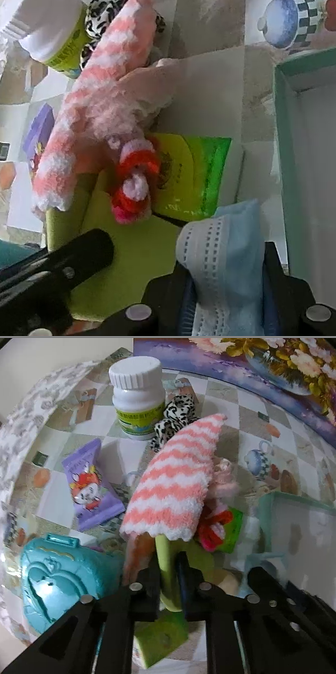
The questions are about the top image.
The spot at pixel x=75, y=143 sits 153 millimeters from the camera.
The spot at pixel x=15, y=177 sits 316 millimeters from the camera.
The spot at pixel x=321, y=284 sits 135 millimeters from the camera.
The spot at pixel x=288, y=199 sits 129 millimeters from the camera.
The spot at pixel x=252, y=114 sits 182 millimeters from the camera.
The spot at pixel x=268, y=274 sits 92 millimeters from the camera.
